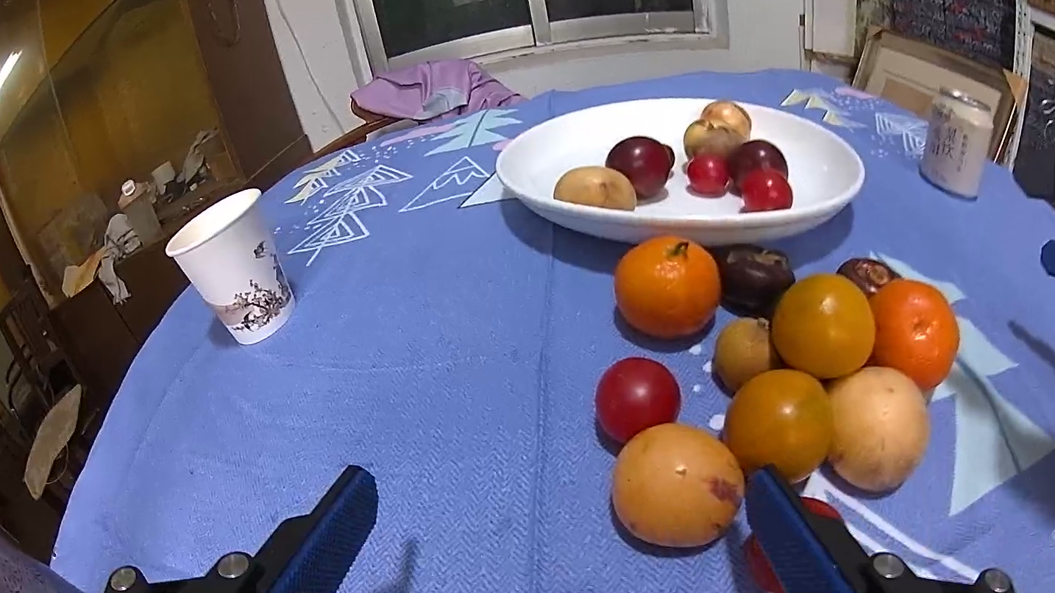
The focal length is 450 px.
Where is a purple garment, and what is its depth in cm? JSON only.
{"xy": [438, 90], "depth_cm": 94.1}
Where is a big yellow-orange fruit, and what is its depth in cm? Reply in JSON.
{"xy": [675, 479], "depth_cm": 12.0}
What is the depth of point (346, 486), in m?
0.095
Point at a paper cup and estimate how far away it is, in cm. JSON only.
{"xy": [221, 250], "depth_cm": 20.1}
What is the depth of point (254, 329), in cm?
24.2
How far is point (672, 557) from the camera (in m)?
0.128
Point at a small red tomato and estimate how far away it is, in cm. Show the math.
Location: (638, 396)
Edges: (597, 412), (674, 379)
Apparent size = √((674 − 597)² + (412 − 379)²) = 84 px
Physical size ≈ 2.9 cm
Distance from the camera = focal length × physical size / apparent size = 450 × 2.9 / 84 = 15.5 cm
